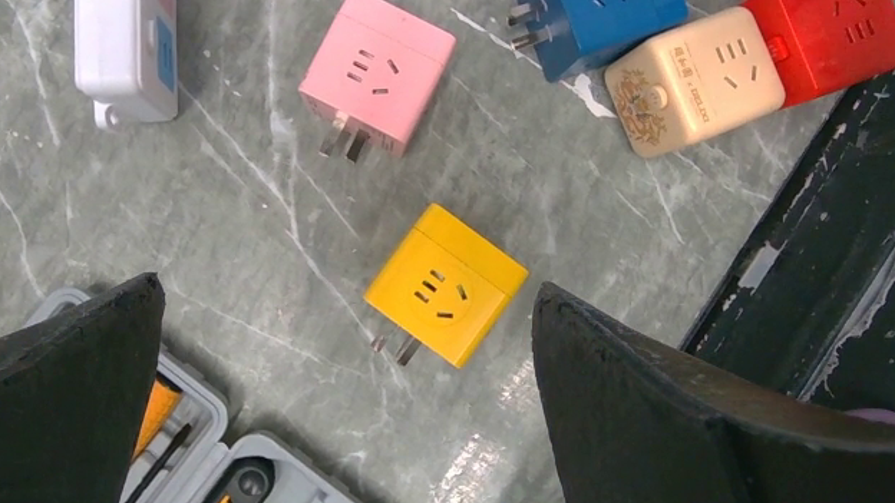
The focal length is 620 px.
### Treating the picture as a map oriented with north at the top, which is further south: the yellow cube adapter at <448, 283> or the pink cube adapter at <380, 60>?
the yellow cube adapter

### If the gripper and the yellow cube adapter at <448, 283> were listed in the camera's left-to-right order, would the yellow cube adapter at <448, 283> come first?
no

